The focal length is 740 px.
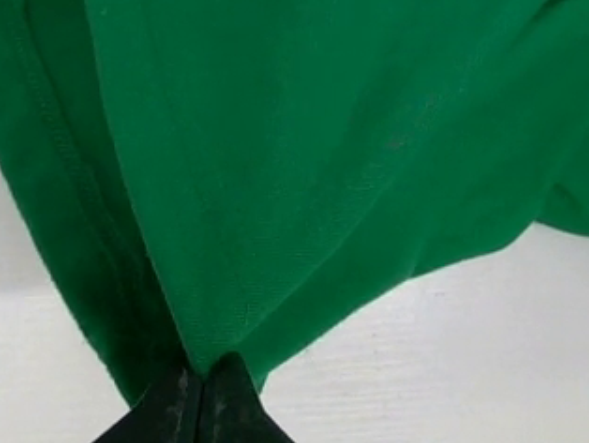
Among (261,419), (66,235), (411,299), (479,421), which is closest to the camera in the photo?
(261,419)

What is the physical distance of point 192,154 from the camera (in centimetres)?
24.4

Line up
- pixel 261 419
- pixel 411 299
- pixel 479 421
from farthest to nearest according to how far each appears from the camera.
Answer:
pixel 479 421 > pixel 411 299 > pixel 261 419

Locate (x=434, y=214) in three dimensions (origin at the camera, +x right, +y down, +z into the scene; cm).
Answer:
(5.5, -0.2, 29.6)

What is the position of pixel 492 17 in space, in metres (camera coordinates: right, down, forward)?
(0.070, -0.072, 0.273)

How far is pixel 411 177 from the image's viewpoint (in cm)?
28.7

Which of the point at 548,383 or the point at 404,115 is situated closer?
the point at 404,115

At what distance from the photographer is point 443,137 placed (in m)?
0.287

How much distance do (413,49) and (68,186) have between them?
0.129 meters

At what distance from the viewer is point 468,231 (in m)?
0.305

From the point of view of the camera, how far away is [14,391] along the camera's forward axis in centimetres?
27.1

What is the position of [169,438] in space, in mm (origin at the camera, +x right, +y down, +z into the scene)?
(-16, 28, 93)

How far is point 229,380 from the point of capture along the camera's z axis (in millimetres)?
119

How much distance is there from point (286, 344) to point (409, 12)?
0.130 metres

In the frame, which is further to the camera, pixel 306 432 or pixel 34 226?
pixel 306 432

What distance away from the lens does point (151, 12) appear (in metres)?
0.236

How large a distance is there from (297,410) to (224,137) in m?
0.131

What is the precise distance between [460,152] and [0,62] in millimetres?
170

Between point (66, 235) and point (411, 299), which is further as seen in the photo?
point (411, 299)

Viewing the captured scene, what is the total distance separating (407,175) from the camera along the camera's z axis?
0.286 metres

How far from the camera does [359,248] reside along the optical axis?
0.287m

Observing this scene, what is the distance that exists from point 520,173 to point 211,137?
130 millimetres

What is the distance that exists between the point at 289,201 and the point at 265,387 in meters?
0.092
